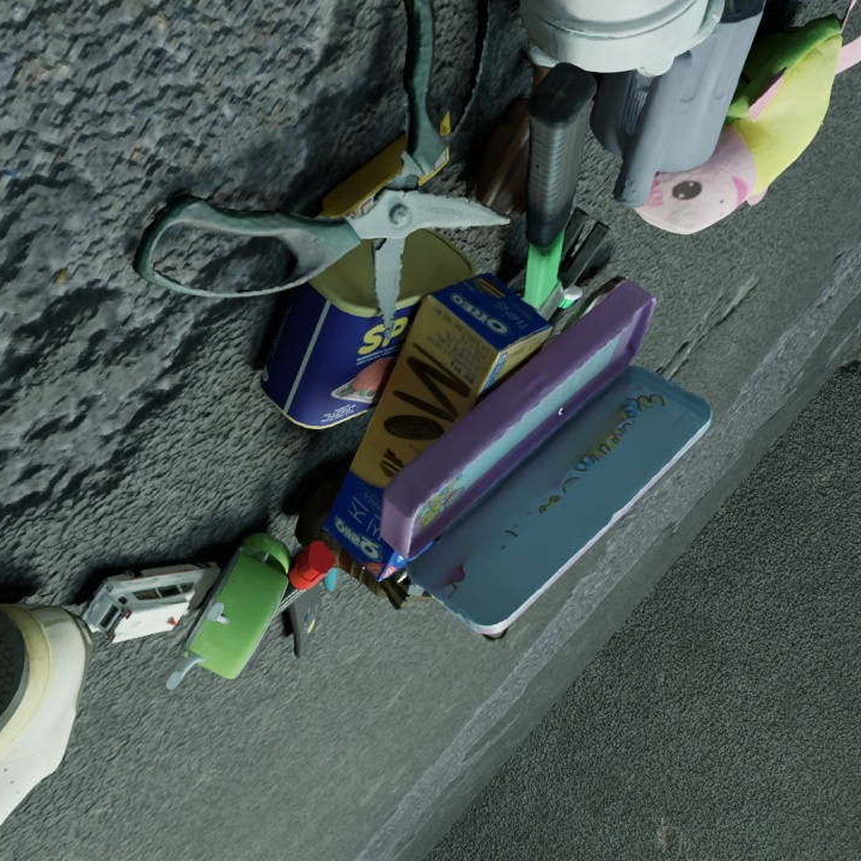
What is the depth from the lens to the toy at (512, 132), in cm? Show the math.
Opposite edges: (534, 64), (506, 216)
True span parallel to the image plane ≈ 9.1 cm
Apparent span = sqrt((534 - 506)^2 + (216 - 64)^2) = 155 px
Focal length ≈ 1100 px
Distance = focal length * true span / apparent span = 1100 * 9.1 / 155 = 64.6 cm
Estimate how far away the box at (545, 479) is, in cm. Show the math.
Opposite edges: (394, 551), (654, 299)
True span parallel to the image plane ≈ 20.8 cm
Apparent span = sqrt((654 - 394)^2 + (551 - 299)^2) = 362 px
Distance = focal length * true span / apparent span = 1100 * 20.8 / 362 = 63.2 cm
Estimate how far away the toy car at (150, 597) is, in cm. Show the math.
Opposite edges: (81, 613), (210, 587)
True span parallel to the image plane ≈ 8.4 cm
Apparent span = sqrt((210 - 81)^2 + (613 - 587)^2) = 132 px
Distance = focal length * true span / apparent span = 1100 * 8.4 / 132 = 70.0 cm
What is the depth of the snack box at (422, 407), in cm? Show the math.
Opposite edges: (505, 284), (342, 545)
True span parallel to the image plane ≈ 18.7 cm
Apparent span = sqrt((505 - 342)^2 + (545 - 284)^2) = 308 px
Distance = focal length * true span / apparent span = 1100 * 18.7 / 308 = 66.8 cm
